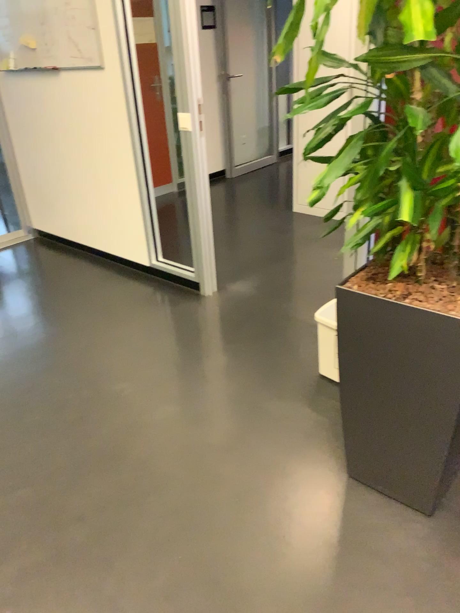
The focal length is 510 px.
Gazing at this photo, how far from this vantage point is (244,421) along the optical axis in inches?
82.7

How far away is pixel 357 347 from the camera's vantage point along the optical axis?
1.52 metres

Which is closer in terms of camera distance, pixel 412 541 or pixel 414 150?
pixel 414 150

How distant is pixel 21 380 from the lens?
8.05ft

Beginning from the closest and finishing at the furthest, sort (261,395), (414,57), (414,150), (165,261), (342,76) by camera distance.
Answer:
1. (414,57)
2. (414,150)
3. (342,76)
4. (261,395)
5. (165,261)

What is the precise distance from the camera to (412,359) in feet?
4.59

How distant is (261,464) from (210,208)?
2988 millimetres

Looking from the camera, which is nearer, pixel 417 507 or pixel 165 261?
pixel 417 507

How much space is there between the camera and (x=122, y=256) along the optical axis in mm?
3520

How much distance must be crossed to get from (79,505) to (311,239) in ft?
8.90

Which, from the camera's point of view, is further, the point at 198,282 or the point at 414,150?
the point at 198,282

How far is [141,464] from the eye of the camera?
6.25ft

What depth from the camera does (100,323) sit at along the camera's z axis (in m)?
2.92

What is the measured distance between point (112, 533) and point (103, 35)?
2598mm

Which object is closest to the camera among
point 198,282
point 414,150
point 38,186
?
point 414,150

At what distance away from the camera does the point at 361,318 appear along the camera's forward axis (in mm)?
1461

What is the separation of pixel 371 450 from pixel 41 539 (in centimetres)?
110

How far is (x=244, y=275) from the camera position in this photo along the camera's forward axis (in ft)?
11.1

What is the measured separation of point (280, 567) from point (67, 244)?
3.24 m

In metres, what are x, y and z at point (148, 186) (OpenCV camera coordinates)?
(-0.52, -0.73, 3.29)

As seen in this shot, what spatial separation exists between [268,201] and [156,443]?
3354 mm

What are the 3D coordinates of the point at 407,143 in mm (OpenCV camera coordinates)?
(445, -390, 1274)

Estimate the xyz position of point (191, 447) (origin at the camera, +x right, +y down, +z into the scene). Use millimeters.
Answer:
(-144, 573, 1978)
